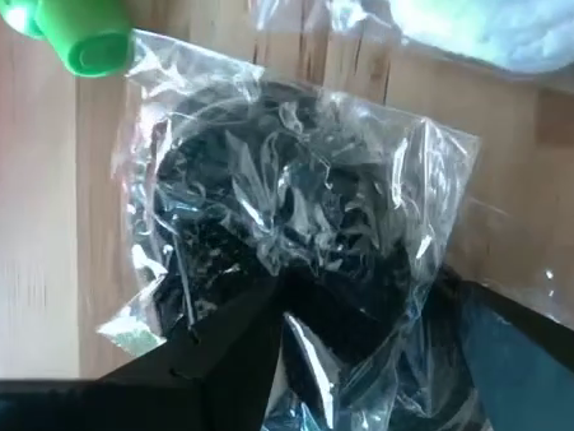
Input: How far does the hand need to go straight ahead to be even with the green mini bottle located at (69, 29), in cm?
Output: 2.8 centimeters
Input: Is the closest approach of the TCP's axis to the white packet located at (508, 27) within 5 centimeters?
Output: no
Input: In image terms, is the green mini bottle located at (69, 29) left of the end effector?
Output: yes
